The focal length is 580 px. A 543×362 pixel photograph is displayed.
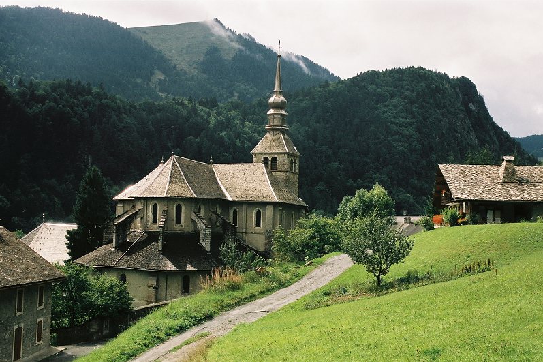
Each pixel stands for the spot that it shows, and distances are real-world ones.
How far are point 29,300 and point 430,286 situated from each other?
2409 cm

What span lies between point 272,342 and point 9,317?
19011 millimetres

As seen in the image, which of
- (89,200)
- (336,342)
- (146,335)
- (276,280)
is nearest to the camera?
(336,342)

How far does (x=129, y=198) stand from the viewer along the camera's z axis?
6470 centimetres

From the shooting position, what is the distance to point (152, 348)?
29644 mm

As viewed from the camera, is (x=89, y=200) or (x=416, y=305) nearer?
(x=416, y=305)

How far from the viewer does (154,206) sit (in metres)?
53.5

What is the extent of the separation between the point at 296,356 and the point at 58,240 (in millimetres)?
54574

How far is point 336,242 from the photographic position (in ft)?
214

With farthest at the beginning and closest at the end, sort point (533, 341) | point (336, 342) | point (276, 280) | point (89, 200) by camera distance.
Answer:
point (89, 200), point (276, 280), point (336, 342), point (533, 341)

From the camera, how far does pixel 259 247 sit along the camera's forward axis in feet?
195

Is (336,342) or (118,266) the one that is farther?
(118,266)

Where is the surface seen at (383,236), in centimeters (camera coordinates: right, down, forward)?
(643, 320, 3322)

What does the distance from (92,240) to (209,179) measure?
48.2ft

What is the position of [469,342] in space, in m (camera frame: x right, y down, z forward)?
(5.68, 4.64, 16.67)

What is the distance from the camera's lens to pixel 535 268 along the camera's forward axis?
24.6 meters

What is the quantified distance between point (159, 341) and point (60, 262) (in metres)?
38.8

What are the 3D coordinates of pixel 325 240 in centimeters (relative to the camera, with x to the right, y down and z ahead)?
(594, 662, 6406)

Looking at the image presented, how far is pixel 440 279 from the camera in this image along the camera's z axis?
99.5 ft

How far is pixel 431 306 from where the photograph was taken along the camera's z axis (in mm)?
22293

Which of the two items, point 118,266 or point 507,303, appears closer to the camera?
point 507,303

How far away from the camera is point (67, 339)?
39.3 metres

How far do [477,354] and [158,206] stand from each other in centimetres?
4100
